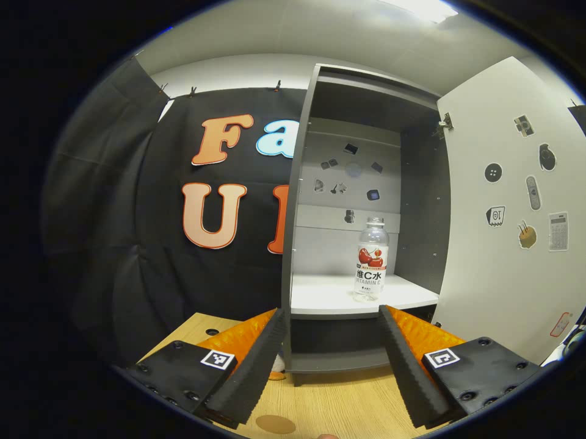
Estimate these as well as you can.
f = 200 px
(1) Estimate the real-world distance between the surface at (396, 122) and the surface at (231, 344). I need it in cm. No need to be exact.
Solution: They're about 74 cm apart.
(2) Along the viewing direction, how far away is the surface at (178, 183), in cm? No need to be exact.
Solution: Close to 81 cm.
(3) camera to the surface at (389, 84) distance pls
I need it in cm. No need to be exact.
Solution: Roughly 36 cm.
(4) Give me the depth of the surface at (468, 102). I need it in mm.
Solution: Looks like 227 mm.
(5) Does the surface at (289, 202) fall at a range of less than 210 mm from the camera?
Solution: Nope
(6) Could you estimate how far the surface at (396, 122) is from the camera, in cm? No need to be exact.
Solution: Depth: 53 cm.
